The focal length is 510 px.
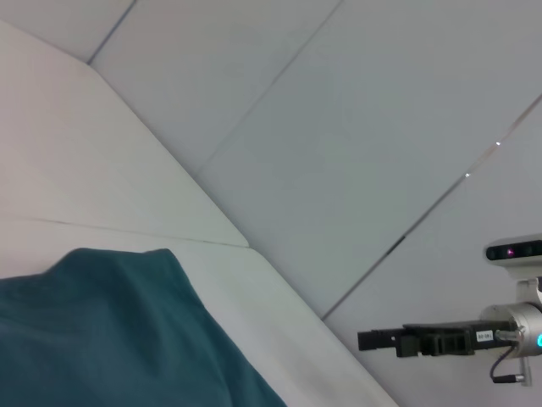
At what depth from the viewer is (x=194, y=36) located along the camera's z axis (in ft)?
3.33

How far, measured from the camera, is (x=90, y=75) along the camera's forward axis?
105.2cm

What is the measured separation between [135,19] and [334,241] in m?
0.62

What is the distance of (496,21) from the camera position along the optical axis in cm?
79.8

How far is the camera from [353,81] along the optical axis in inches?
34.74

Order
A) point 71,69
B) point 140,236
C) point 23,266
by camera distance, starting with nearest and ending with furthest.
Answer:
point 23,266 < point 140,236 < point 71,69

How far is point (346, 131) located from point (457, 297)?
1.053ft

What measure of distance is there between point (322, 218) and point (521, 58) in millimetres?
390

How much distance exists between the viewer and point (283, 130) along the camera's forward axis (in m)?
0.93

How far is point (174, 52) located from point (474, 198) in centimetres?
62.9

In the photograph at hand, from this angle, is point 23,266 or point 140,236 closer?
point 23,266

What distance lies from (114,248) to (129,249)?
24 millimetres

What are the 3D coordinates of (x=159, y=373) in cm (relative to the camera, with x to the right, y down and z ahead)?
(-8.9, 14.0, 43.6)

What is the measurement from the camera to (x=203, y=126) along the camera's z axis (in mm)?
999

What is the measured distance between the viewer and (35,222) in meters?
0.49

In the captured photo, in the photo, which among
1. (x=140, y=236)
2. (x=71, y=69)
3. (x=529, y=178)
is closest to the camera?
(x=140, y=236)

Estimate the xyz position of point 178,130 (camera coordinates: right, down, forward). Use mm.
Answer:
(-172, -152, 1023)

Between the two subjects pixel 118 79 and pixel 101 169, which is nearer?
pixel 101 169

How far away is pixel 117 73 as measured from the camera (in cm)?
108.9

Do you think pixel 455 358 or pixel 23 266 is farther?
pixel 455 358

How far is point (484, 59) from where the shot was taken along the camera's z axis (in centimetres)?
80.1

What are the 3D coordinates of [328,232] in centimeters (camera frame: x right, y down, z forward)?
(10.8, 4.4, 88.4)

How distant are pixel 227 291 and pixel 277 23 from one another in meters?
0.52
